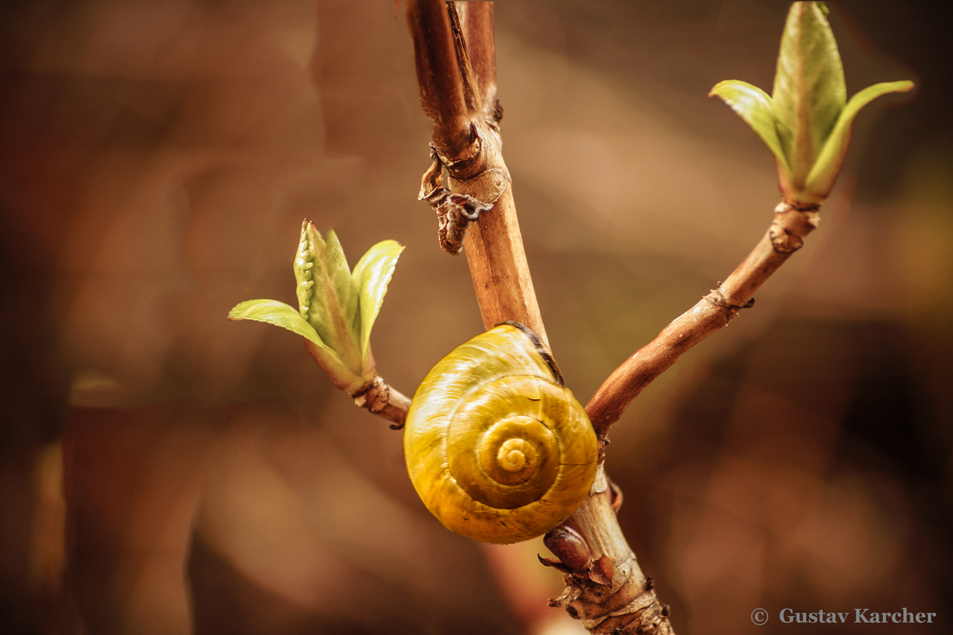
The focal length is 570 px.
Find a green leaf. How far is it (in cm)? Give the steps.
Location: (332, 298)
Endpoints: (313, 224), (353, 370)
Size in the image = sqrt((353 - 313)^2 + (370 - 224)^2) = 151 px
Physical size: about 1.7 cm
Depth = focal length * physical size / size in the image = 570 * 1.7 / 151 = 6.4 cm
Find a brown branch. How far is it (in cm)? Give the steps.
Location: (702, 315)
Endpoints: (590, 420), (817, 207)
Size in the image = sqrt((817 - 590)^2 + (420 - 207)^2) = 311 px
Physical size: about 3.1 cm
Depth = focal length * physical size / size in the image = 570 * 3.1 / 311 = 5.7 cm
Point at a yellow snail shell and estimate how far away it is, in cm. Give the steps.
Location: (499, 440)
Endpoints: (484, 333), (513, 541)
Size in the image = sqrt((513 - 484)^2 + (541 - 333)^2) = 210 px
Physical size: about 2.0 cm
Depth = focal length * physical size / size in the image = 570 * 2.0 / 210 = 5.4 cm
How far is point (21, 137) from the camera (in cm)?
8.7
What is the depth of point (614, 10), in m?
0.09
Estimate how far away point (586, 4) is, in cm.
8.5
